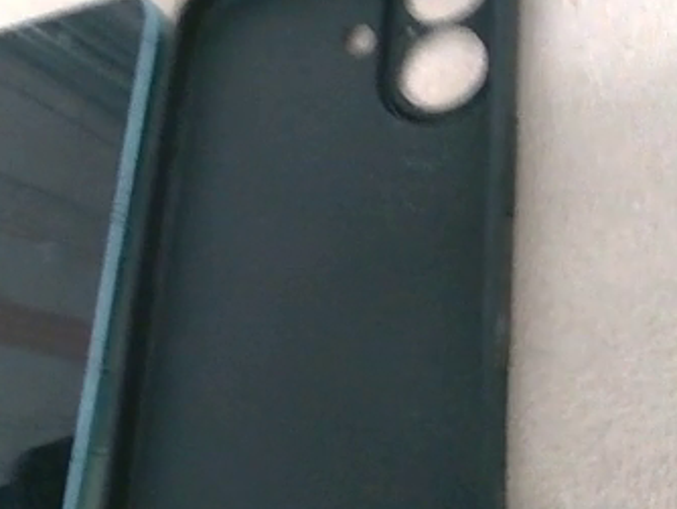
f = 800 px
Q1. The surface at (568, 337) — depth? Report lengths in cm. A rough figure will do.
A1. 13

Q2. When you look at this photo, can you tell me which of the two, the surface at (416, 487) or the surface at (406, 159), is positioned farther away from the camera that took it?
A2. surface at (406, 159)

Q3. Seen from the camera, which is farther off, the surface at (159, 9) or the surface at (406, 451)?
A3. surface at (159, 9)

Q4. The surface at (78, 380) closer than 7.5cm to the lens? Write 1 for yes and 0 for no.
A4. 0

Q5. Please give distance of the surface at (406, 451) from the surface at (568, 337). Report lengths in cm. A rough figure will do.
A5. 3

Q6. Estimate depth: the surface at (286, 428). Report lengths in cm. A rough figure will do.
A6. 14

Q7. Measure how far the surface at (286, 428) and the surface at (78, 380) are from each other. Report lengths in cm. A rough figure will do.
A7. 5

